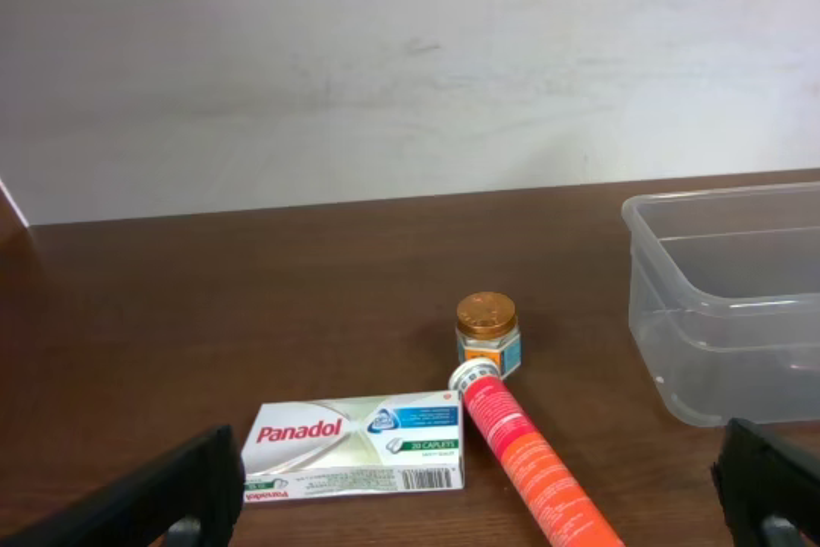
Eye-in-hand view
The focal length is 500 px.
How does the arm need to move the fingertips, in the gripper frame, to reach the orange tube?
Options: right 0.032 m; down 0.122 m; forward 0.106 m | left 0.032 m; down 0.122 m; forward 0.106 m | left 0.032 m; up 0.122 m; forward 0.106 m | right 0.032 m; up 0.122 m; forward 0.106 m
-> right 0.032 m; down 0.122 m; forward 0.106 m
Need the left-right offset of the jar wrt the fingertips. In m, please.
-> right 0.004 m
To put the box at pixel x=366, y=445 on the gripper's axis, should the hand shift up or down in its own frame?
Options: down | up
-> down
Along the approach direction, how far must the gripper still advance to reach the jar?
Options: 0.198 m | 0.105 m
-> 0.198 m
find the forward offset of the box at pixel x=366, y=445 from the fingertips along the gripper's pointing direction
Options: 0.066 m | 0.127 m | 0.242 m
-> 0.127 m
